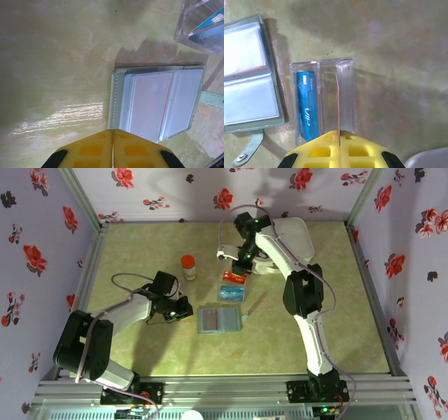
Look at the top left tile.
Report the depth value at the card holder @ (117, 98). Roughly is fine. About 5in from the camera.
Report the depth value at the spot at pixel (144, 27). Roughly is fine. About 5in from the camera.
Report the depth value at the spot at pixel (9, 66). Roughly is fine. About 3in from the camera.
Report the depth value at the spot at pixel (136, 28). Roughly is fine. About 5in from the camera.
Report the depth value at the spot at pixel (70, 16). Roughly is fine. About 4in from the camera.
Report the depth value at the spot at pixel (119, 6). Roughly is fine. About 4in from the camera.
